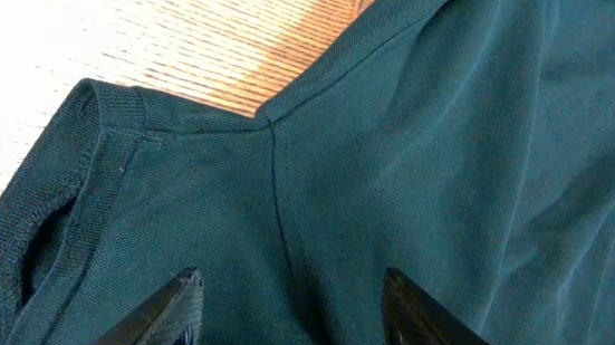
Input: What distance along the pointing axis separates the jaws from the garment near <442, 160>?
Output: ~3.8 inches
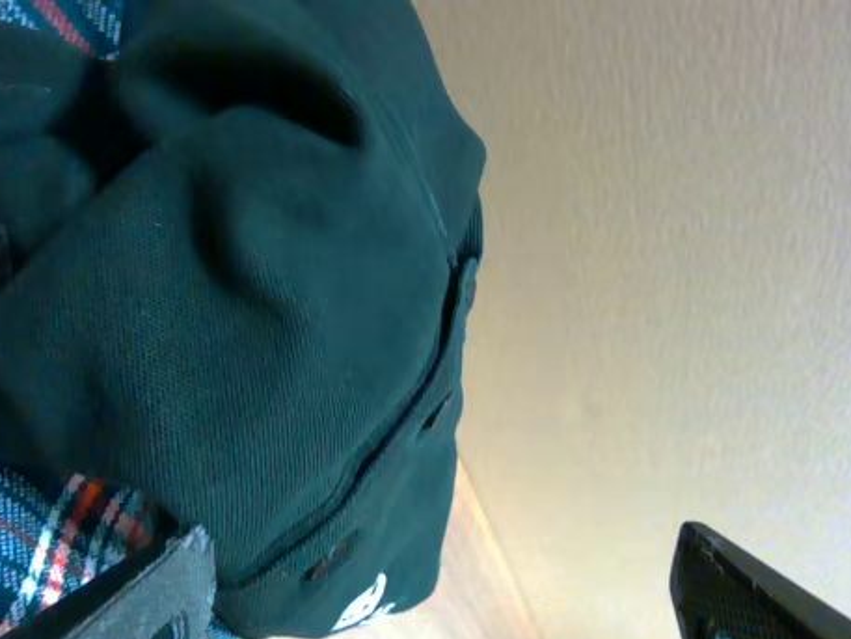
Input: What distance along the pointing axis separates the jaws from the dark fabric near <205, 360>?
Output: ~1.3 inches
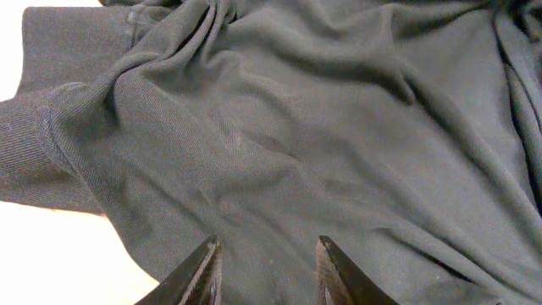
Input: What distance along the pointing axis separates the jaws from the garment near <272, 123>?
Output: ~5.0 inches
